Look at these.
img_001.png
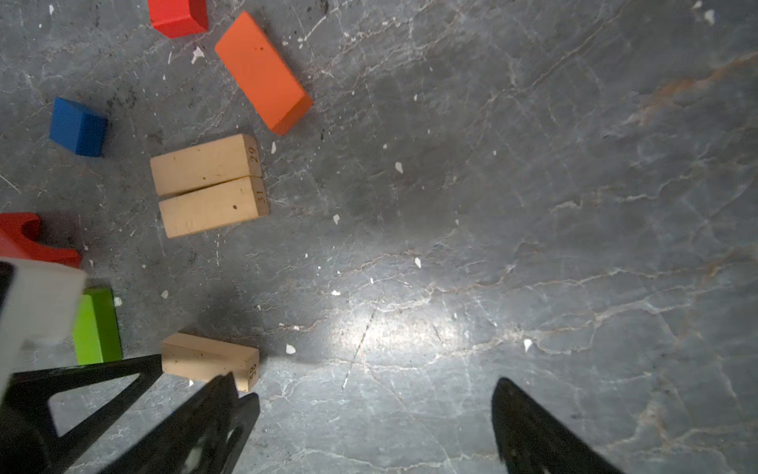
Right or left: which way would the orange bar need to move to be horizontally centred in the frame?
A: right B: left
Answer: A
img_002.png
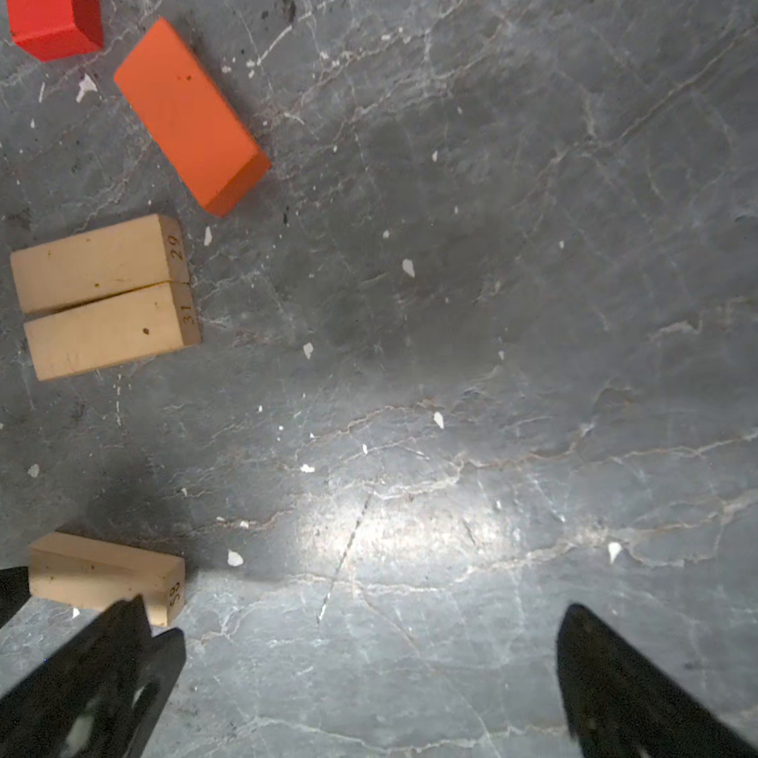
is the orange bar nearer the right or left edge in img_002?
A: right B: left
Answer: B
